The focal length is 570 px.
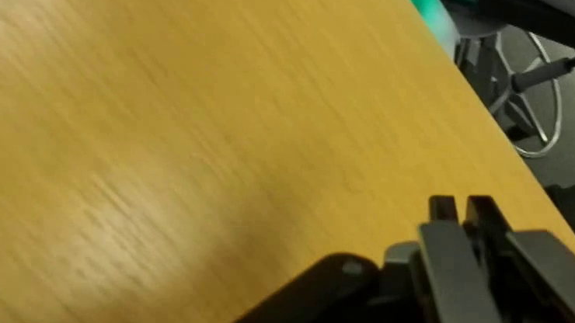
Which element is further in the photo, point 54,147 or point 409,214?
point 409,214

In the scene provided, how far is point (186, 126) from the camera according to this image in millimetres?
198

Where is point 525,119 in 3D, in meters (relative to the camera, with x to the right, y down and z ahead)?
(0.895, -0.157, 2.055)

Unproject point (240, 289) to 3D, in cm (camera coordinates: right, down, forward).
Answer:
(-1.5, 4.3, 19.5)

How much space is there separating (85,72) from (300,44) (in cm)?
8.8

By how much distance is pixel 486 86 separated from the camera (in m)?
0.609

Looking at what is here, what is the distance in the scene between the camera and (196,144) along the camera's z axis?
199 millimetres

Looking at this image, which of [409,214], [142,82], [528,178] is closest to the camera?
[142,82]

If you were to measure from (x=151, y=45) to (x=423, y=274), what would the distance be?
0.129 m

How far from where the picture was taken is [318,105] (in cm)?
23.4

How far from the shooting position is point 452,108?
0.286 m

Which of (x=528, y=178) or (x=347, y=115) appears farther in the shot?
(x=528, y=178)

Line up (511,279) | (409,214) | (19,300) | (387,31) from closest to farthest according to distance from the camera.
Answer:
(511,279) < (19,300) < (409,214) < (387,31)

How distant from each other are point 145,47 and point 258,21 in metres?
0.049

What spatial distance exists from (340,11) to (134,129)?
11.4 centimetres

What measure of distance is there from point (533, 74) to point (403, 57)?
1.949 metres

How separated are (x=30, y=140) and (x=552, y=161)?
2208 mm

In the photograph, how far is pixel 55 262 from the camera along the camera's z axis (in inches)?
6.53

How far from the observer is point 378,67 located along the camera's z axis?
260 mm

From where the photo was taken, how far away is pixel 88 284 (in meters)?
0.169

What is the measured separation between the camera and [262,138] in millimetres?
215

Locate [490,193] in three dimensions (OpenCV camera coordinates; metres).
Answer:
(0.107, 0.017, 0.289)
